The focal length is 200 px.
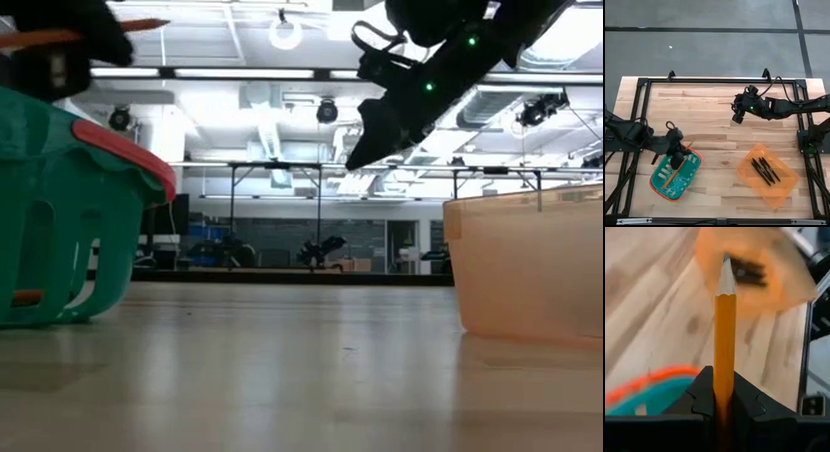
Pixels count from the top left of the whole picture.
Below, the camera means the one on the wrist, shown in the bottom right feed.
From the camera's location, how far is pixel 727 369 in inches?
2.98

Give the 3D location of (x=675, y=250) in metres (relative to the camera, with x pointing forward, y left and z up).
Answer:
(0.378, 0.079, 0.168)

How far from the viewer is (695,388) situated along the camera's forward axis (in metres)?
0.08

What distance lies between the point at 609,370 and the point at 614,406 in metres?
0.04

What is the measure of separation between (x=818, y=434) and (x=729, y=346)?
4.3 centimetres

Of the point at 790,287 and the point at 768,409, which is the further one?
the point at 790,287

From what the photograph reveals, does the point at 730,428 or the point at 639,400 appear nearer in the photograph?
the point at 730,428

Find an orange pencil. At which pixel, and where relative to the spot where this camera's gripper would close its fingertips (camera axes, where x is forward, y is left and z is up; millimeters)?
(724, 321), offset (-36, -1, 27)

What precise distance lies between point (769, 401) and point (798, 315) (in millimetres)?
507

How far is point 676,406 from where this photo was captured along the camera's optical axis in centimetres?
6.3

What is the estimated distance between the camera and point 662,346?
0.957 ft

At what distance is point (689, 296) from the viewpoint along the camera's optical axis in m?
0.36

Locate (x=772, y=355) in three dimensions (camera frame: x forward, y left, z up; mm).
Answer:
(418, -111, -34)

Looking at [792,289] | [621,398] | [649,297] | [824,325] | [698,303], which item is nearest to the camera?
[621,398]

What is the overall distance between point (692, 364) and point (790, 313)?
31.8 centimetres

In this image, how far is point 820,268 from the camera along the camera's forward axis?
0.59 meters

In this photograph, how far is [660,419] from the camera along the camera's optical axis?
3.4cm

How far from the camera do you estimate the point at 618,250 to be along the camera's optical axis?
12.14 inches
